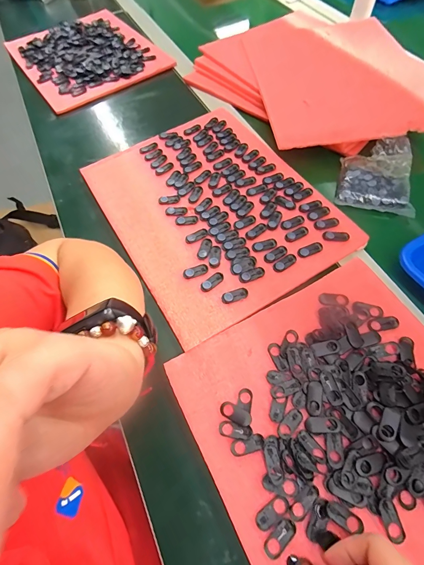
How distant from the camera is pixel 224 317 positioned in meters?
0.355

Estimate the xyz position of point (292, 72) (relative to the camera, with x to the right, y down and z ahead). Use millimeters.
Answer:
(143, -373, 555)

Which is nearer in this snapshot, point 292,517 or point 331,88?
point 292,517

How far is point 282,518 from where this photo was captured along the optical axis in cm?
26.1

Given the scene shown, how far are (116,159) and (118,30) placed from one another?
0.462 m

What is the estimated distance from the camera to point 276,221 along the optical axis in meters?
0.414

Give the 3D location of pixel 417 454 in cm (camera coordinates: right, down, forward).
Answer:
(17.6, 14.8, 26.9)

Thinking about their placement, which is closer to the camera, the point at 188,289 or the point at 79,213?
the point at 188,289

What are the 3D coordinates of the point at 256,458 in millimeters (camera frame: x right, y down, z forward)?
(40, 160, 283)

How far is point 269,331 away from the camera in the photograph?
13.51 inches

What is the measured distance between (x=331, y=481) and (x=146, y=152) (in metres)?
0.491

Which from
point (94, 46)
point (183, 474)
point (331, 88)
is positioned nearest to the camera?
point (183, 474)

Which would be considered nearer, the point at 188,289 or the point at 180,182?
the point at 188,289

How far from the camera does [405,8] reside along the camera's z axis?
2.642 feet

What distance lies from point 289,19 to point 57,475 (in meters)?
0.853

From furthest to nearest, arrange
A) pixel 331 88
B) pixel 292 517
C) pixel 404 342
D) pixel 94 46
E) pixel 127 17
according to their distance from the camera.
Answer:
pixel 127 17 → pixel 94 46 → pixel 331 88 → pixel 404 342 → pixel 292 517

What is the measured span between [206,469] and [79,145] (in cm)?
53.0

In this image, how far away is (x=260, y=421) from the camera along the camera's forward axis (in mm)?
299

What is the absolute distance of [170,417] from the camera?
30.8 centimetres

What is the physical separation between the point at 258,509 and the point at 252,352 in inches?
5.36

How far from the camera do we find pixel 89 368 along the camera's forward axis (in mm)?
120

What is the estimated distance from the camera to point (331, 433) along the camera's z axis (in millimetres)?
287

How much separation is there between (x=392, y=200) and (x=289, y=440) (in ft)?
1.112
